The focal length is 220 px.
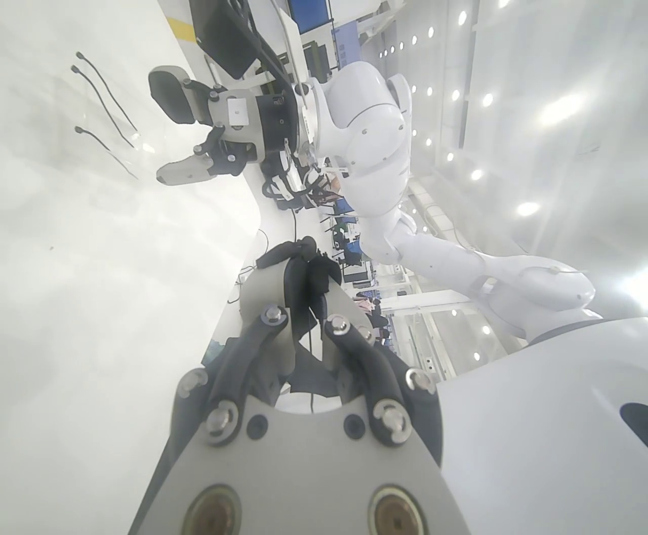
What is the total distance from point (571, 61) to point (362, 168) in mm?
4869

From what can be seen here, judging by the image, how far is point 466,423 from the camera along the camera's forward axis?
25.4 centimetres

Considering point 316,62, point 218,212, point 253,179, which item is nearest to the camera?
point 218,212

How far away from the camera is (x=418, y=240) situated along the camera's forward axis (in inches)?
18.33

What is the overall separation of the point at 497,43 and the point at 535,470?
5915 mm

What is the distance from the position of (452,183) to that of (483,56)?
216.8 centimetres

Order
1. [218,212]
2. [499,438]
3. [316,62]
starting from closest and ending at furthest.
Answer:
1. [499,438]
2. [218,212]
3. [316,62]

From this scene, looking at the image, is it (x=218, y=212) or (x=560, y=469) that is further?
(x=218, y=212)

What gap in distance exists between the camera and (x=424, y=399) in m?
0.068

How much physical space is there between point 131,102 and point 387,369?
1.499 feet

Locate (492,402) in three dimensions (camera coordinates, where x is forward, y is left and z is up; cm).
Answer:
(25.5, -20.4, -15.4)

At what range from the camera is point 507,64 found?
11.907 ft

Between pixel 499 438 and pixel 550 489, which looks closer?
pixel 550 489

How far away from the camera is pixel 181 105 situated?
25.3 centimetres

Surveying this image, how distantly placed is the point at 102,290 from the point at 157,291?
65 mm

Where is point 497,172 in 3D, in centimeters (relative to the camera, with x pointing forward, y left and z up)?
(415.0, -341.6, 171.0)

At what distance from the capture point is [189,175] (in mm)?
240

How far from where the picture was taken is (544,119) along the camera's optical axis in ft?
10.848

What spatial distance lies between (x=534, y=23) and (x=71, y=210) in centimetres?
562.8

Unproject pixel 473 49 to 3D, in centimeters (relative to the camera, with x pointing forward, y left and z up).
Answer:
(412.0, -295.9, 394.4)

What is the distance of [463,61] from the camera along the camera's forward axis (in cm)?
437.2

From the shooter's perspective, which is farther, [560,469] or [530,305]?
[530,305]

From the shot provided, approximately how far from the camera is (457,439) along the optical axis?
0.812ft
